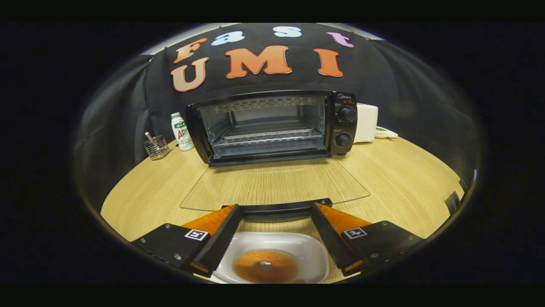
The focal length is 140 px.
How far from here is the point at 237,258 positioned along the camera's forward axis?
12.7 cm

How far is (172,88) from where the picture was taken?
607 millimetres

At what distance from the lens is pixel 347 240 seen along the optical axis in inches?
2.61

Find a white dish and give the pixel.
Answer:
(308, 251)

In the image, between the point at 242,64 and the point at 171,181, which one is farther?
the point at 242,64

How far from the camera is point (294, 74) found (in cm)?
61.1

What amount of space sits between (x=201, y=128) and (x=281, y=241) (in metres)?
0.292

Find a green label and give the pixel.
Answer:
[182,132]

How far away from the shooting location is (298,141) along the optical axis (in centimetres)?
34.6

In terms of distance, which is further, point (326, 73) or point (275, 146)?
point (326, 73)

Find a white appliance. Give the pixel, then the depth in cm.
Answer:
[366,123], 37.2 cm

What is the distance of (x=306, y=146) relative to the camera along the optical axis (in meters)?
0.343

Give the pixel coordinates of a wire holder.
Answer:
[156,146]

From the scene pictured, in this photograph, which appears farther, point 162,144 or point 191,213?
point 162,144

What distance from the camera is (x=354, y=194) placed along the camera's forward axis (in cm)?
22.1

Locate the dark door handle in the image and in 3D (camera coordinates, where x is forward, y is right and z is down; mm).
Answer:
(276, 212), at (165, 2, 77)

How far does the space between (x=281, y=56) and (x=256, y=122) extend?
1.580ft

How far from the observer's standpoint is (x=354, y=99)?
0.235 m

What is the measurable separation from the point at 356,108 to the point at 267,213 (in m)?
0.289

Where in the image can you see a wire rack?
(268,135)

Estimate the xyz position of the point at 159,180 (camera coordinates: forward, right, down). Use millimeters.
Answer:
(311, -356, 75)

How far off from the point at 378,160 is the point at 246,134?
377 millimetres

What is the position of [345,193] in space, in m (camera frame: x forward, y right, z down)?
(0.228, 0.132, 0.072)
